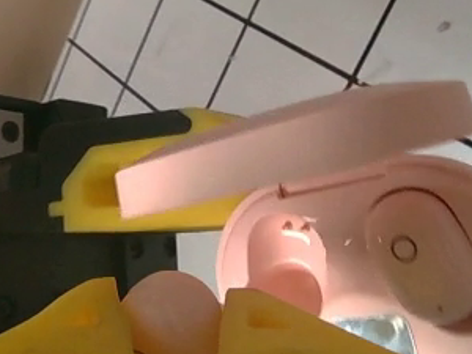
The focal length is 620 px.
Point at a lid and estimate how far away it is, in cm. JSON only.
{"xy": [345, 131], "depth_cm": 7.9}
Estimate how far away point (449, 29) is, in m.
0.351
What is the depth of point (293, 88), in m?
0.423
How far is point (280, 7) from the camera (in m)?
0.440
